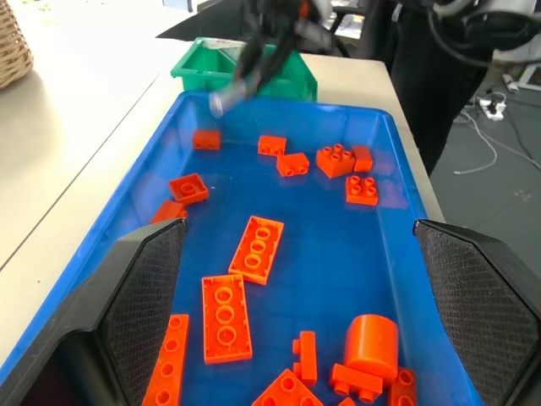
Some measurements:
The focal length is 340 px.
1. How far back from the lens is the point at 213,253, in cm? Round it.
27 centimeters
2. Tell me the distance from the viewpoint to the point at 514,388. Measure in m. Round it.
0.06 meters
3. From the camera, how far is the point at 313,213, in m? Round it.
0.31 meters
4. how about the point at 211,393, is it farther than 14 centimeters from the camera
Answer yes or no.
yes
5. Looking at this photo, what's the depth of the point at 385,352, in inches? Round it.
8 inches
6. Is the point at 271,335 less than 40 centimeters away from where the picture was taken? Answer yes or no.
yes
